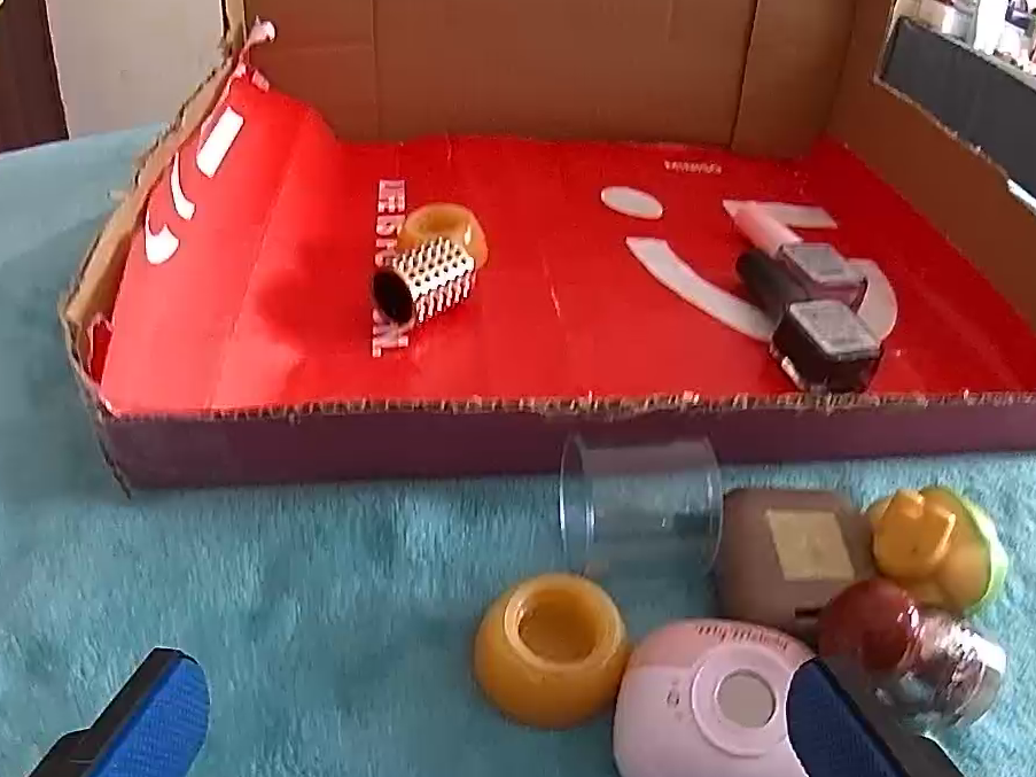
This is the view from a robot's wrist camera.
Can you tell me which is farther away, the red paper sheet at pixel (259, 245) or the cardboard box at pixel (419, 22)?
The cardboard box.
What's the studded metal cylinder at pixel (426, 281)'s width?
0.025 metres.
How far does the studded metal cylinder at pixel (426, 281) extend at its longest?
0.039 metres.
